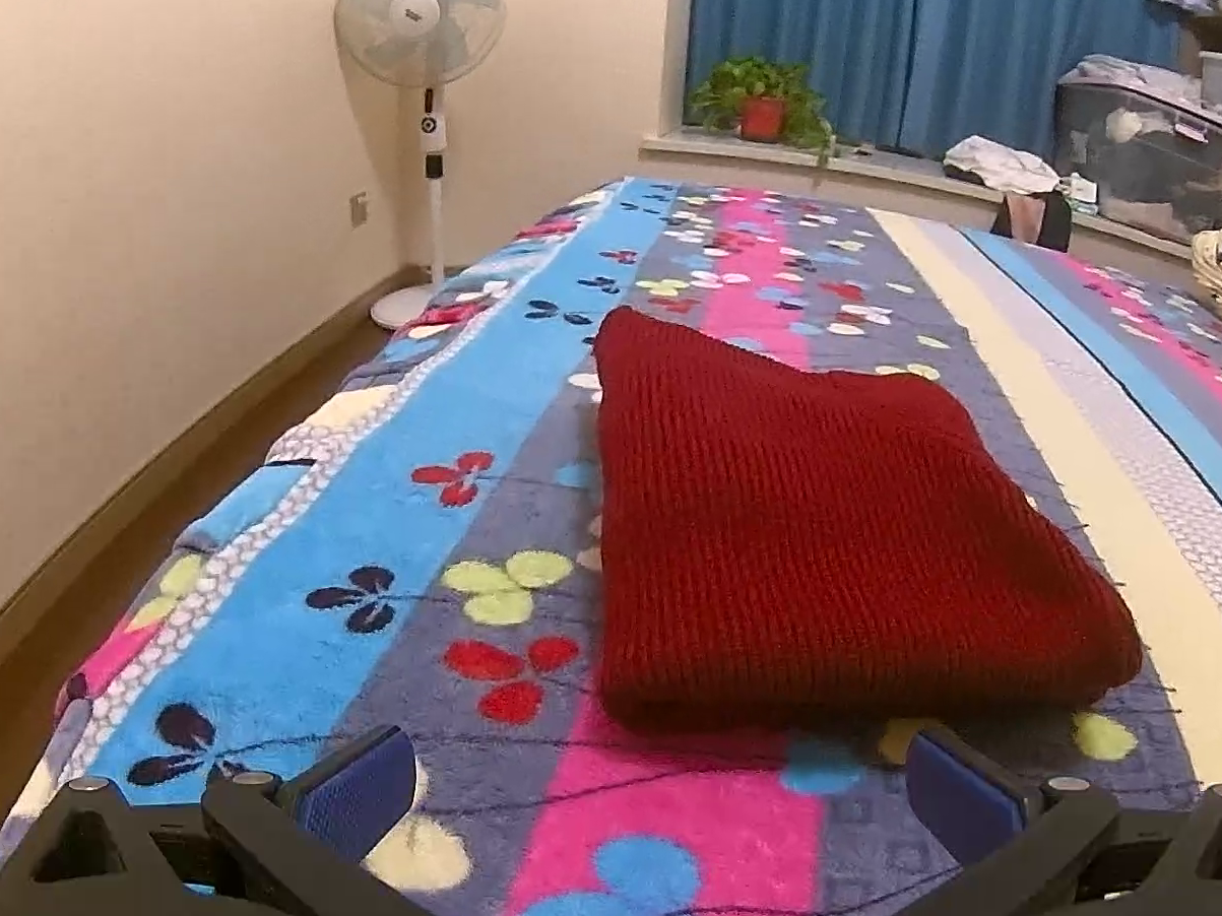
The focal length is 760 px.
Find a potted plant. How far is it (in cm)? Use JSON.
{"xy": [757, 93], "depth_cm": 202.8}
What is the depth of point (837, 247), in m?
1.186
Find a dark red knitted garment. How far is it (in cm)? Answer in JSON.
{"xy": [819, 543], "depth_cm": 35.7}
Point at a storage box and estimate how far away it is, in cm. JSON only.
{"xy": [1157, 158], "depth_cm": 179.1}
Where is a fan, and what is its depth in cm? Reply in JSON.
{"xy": [424, 2], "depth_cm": 147.5}
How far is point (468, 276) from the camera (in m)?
0.883
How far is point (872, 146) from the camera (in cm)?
238.3
